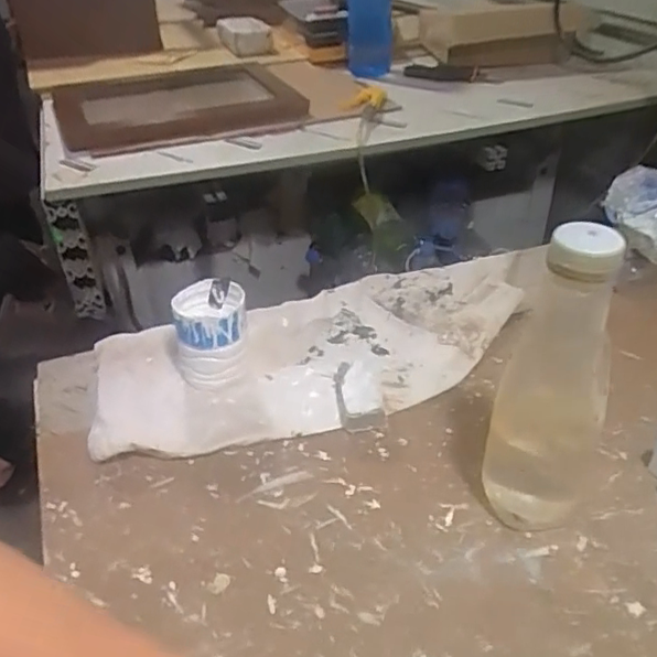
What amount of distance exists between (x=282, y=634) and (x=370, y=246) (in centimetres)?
120.2

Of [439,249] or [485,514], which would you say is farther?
[439,249]

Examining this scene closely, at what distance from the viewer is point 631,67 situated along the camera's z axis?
1.397 meters

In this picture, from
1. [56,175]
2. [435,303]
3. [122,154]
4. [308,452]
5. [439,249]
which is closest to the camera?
[308,452]

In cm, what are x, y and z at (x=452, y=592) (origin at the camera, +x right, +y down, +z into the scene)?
(8.5, 18.0, 43.0)

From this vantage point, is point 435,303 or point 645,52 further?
point 645,52

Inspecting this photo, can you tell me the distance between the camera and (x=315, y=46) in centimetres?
179.3

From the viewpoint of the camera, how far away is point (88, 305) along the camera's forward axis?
1.294m

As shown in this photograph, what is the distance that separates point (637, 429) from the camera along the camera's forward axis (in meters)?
0.545

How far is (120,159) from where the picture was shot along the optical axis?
1315 millimetres

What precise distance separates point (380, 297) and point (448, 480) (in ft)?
0.905

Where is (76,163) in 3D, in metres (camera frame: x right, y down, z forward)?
(-0.485, -0.317, 1.246)

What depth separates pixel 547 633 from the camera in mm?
405

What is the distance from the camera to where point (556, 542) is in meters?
0.457

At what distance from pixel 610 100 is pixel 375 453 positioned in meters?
1.158

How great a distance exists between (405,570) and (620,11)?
1323 millimetres

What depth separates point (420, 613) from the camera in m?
0.418

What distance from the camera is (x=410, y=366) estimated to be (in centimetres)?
61.6

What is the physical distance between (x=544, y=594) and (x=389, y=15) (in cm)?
202.6

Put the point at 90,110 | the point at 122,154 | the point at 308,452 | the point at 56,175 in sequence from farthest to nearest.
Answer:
the point at 90,110, the point at 122,154, the point at 56,175, the point at 308,452

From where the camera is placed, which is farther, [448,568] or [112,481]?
[112,481]

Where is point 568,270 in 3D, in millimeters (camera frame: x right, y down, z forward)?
(133, -32, 351)

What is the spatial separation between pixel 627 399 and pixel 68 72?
2041 millimetres
